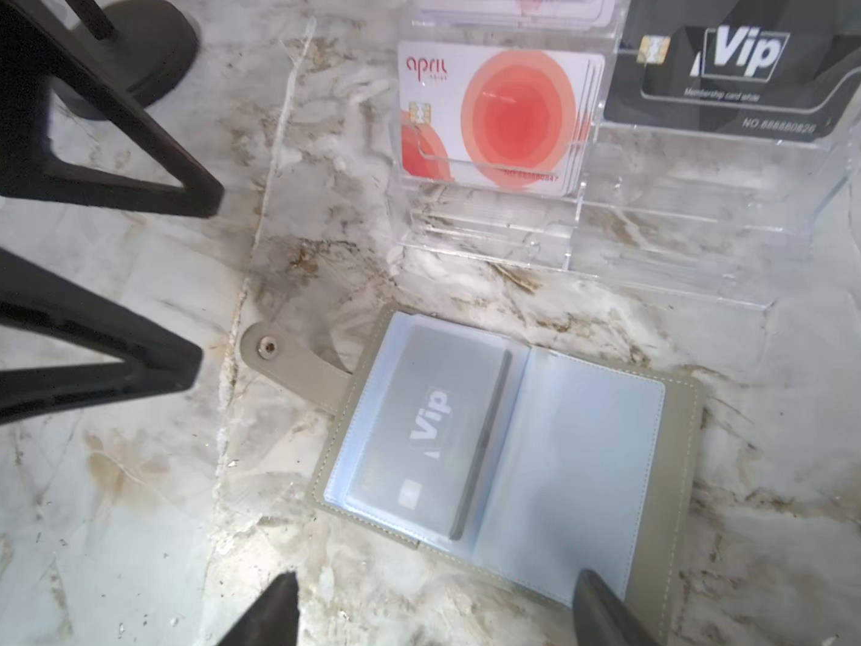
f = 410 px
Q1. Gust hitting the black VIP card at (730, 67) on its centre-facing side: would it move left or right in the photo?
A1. Right.

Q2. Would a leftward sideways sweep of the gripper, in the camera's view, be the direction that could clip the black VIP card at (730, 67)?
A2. No.

